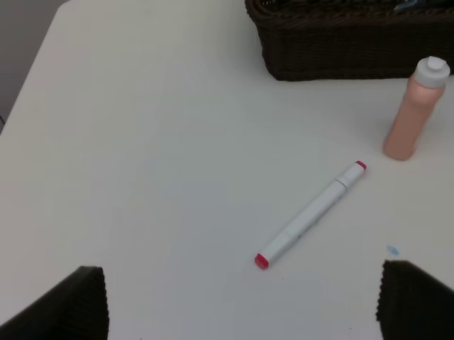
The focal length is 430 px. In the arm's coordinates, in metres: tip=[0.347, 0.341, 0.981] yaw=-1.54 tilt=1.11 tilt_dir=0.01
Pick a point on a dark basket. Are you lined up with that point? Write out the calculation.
Dark basket: pixel (319, 39)
Spot straight below the gripper: below the image
Offset right in the image ≈ 0.095 m
Offset up in the image ≈ 0.334 m
Image right, in the arm's axes = (cos(yaw), sin(yaw)) = (cos(-1.54), sin(-1.54)) = (0.031, -1.000)
Image up, in the arm's axes = (-sin(yaw), cos(yaw)) = (1.000, 0.031)
Move = offset right · image right + offset up · image up = 0.095 · (0.031, -1.000) + 0.334 · (1.000, 0.031) = (0.337, -0.085) m
Target = tip + move = (0.347, 0.341) + (0.337, -0.085) = (0.684, 0.256) m
Distance to move = √(0.337² + (-0.085)²) = 0.348 m
Lined up (within 0.02 m)? 0.348 ≥ 0.02, so no
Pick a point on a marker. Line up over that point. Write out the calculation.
Marker: pixel (311, 214)
Spot straight below the gripper: below the image
Offset right in the image ≈ 0.075 m
Offset up in the image ≈ 0.162 m
Image right, in the arm's axes = (cos(yaw), sin(yaw)) = (cos(-1.54), sin(-1.54)) = (0.031, -1.000)
Image up, in the arm's axes = (-sin(yaw), cos(yaw)) = (1.000, 0.031)
Move = offset right · image right + offset up · image up = 0.075 · (0.031, -1.000) + 0.162 · (1.000, 0.031) = (0.164, -0.070) m
Target = tip + move = (0.347, 0.341) + (0.164, -0.070) = (0.511, 0.271) m
Distance to move = √(0.164² + (-0.070)²) = 0.178 m
Lined up before moving (within 0.02 m)? 0.178 ≥ 0.02, so no
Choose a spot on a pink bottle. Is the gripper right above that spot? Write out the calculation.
Pink bottle: pixel (426, 84)
Spot straight below the gripper: below the image
Offset right in the image ≈ 0.163 m
Offset up in the image ≈ 0.226 m
Image right, in the arm's axes = (cos(yaw), sin(yaw)) = (cos(-1.54), sin(-1.54)) = (0.031, -1.000)
Image up, in the arm's axes = (-sin(yaw), cos(yaw)) = (1.000, 0.031)
Move = offset right · image right + offset up · image up = 0.163 · (0.031, -1.000) + 0.226 · (1.000, 0.031) = (0.231, -0.156) m
Target = tip + move = (0.347, 0.341) + (0.231, -0.156) = (0.578, 0.185) m
Distance to move = √(0.231² + (-0.156)²) = 0.279 m
Lined up (within 0.02 m)? 0.279 ≥ 0.02, so no
